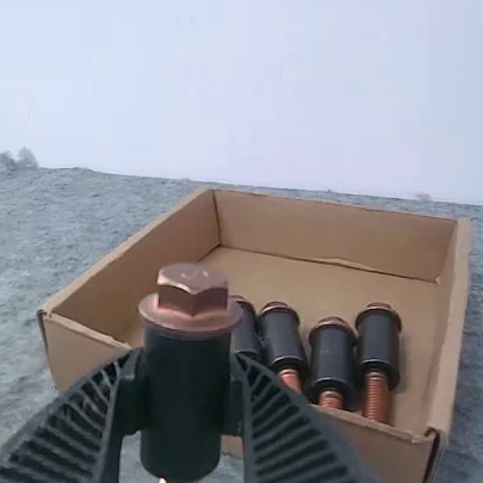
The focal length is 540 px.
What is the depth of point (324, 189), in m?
0.427
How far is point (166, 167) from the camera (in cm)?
46.9
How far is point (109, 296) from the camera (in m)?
0.255
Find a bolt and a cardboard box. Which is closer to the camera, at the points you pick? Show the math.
Bolt: at (378, 323), depth ~ 24.2 cm
Cardboard box: at (330, 258), depth ~ 31.5 cm
Compare the depths: 24.2 < 31.5
Closer: bolt
